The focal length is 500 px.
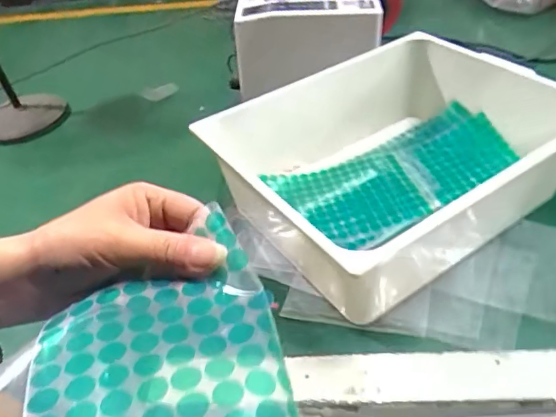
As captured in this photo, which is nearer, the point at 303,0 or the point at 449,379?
the point at 449,379

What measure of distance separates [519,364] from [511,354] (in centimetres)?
1.0

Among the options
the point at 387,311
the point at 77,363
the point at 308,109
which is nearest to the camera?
the point at 77,363

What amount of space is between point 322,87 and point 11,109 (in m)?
2.16

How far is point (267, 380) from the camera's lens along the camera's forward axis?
0.19 metres

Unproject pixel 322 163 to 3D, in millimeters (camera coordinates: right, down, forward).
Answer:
(60, -60, 666)

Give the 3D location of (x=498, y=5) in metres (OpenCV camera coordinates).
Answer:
(0.455, -0.419, 1.014)

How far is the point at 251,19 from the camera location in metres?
0.69

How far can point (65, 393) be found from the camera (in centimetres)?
19.1

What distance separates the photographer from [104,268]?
0.796 ft

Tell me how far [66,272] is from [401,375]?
301mm

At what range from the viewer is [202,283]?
239 mm

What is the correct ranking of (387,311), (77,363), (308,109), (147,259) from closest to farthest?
(77,363) → (147,259) → (387,311) → (308,109)

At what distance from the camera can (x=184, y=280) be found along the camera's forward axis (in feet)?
0.79

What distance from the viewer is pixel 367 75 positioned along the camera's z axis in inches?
25.38

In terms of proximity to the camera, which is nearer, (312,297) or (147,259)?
(147,259)

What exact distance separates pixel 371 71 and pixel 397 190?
0.17m

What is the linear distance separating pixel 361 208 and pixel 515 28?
2.472 ft

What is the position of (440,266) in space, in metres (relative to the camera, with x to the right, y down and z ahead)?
(0.154, 0.055, 0.468)

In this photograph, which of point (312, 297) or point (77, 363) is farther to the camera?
point (312, 297)

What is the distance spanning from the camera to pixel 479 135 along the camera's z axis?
0.61 metres

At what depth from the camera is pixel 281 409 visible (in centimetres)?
18.0

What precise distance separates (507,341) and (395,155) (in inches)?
10.83
